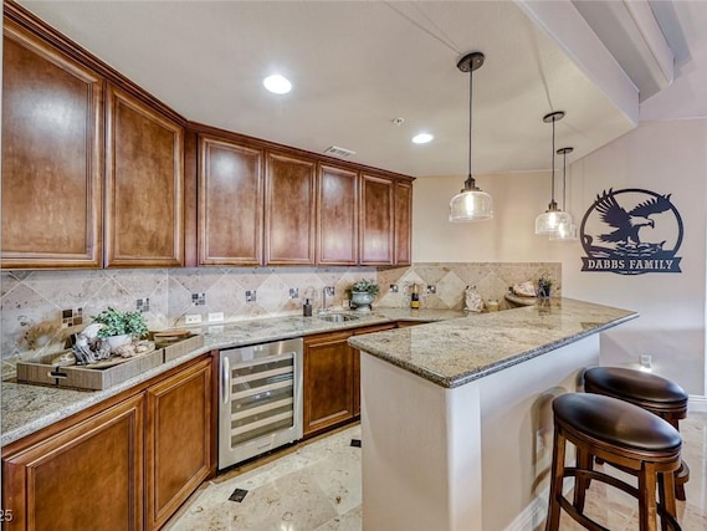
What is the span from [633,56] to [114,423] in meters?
3.57

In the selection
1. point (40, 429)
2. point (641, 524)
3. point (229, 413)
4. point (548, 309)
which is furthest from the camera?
point (548, 309)

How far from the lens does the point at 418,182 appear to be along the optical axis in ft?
12.5

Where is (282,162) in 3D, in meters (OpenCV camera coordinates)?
(-0.63, -0.90, 2.69)

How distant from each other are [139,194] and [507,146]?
286 cm

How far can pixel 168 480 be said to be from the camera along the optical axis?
1635 millimetres

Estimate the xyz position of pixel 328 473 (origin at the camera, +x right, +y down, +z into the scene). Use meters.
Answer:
(-0.18, 1.44, 2.15)

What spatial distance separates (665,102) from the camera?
2894 millimetres

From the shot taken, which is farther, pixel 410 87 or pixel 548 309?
pixel 548 309

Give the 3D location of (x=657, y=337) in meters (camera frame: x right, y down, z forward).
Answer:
(3.03, 0.72, 3.25)

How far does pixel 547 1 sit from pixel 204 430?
291cm

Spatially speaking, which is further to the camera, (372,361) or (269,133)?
(269,133)

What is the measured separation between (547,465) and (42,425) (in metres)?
2.43

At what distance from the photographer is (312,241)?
2907 millimetres

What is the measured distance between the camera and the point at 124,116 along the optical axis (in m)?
1.67

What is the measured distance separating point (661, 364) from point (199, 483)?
4.27 metres

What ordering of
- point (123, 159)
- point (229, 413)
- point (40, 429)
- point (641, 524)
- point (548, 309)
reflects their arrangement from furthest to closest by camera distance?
point (548, 309)
point (229, 413)
point (123, 159)
point (641, 524)
point (40, 429)

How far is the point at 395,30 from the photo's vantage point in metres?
1.36

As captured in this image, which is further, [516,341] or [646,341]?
[646,341]

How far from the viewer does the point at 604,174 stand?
3394 mm

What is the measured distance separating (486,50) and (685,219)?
3111 millimetres

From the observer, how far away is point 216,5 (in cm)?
121

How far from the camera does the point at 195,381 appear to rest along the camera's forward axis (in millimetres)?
1846
